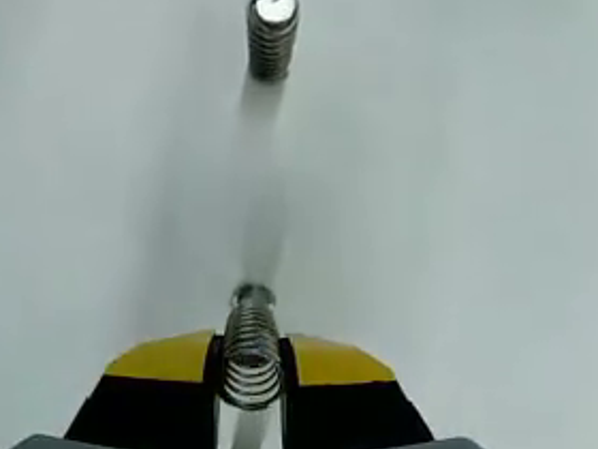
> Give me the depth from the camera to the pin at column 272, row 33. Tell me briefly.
122 millimetres from the camera.
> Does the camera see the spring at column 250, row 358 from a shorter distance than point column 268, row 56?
yep
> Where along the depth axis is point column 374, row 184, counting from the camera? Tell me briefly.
The depth is 178 millimetres.
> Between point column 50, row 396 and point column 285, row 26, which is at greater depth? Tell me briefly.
Point column 50, row 396 is more distant.
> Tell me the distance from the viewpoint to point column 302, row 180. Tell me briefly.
It's roughly 175 millimetres from the lens.
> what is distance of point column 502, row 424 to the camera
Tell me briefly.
Estimated at 189 millimetres.
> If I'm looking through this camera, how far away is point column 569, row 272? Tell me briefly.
Point column 569, row 272 sits about 190 millimetres away.
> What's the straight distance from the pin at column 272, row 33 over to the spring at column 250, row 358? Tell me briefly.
Roughly 90 millimetres in a straight line.
